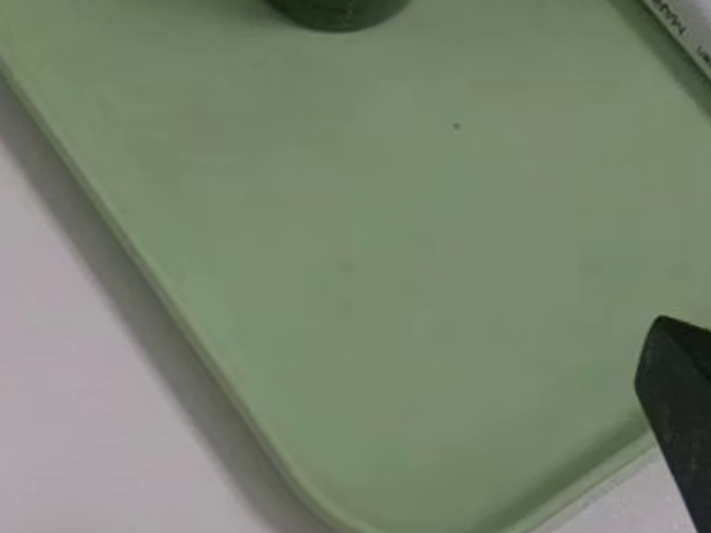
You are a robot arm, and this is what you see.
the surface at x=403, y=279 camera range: 26.7 cm
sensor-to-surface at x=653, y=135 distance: 29.8 cm
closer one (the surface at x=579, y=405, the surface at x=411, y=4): The surface at x=579, y=405
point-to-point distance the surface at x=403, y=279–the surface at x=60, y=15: 10.7 cm
